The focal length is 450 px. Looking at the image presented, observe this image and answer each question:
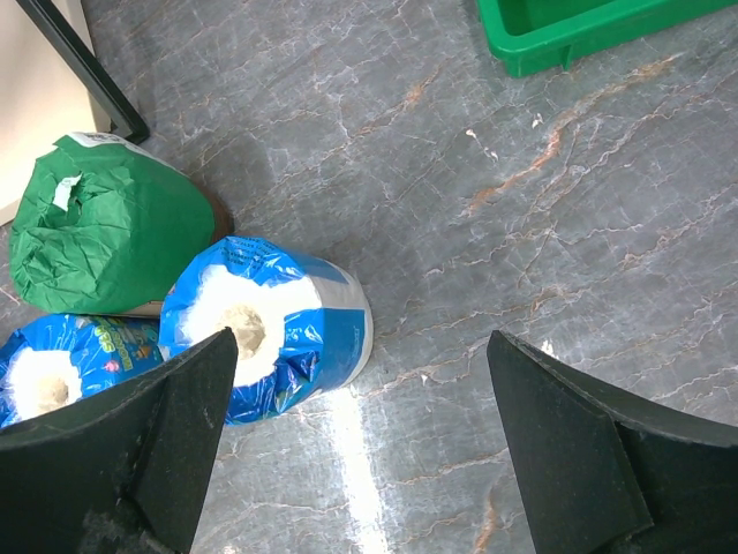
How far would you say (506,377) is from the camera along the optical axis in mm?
132

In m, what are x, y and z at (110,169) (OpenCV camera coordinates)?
(-0.162, -0.069, 0.283)

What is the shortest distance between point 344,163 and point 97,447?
1.051 feet

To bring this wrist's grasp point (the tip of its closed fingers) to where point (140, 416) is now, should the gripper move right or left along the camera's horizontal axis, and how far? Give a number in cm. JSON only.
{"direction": "left", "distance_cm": 4.2}

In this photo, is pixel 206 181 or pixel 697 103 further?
pixel 206 181

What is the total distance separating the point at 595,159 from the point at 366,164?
168 millimetres

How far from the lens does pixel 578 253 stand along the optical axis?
0.312 metres

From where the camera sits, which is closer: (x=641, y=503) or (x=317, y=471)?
(x=641, y=503)

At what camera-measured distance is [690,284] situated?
0.291m

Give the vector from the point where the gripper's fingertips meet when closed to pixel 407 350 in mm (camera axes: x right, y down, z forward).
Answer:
(33, 34, 190)

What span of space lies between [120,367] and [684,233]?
0.381 meters

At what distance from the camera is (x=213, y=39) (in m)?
0.417

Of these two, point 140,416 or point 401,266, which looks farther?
point 401,266

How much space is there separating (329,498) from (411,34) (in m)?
0.372

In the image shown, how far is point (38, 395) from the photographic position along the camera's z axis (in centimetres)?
30.5

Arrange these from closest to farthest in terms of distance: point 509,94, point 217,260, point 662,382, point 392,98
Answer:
point 217,260, point 662,382, point 509,94, point 392,98

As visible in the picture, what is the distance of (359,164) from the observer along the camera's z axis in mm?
364

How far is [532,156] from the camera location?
12.84 inches

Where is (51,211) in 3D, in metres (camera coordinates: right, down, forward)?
(-0.214, -0.045, 0.302)

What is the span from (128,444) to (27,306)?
47.9cm

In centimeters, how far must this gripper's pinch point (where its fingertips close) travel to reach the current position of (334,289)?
13.5

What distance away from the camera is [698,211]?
29.3 cm

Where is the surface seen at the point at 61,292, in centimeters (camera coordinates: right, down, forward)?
(-19.1, 0.9, 27.9)

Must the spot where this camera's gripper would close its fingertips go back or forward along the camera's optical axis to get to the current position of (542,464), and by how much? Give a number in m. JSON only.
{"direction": "back", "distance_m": 0.043}

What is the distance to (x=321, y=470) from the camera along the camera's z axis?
1.147 feet

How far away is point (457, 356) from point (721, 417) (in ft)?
0.546

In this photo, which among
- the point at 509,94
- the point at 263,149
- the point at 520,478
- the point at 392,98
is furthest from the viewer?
the point at 263,149
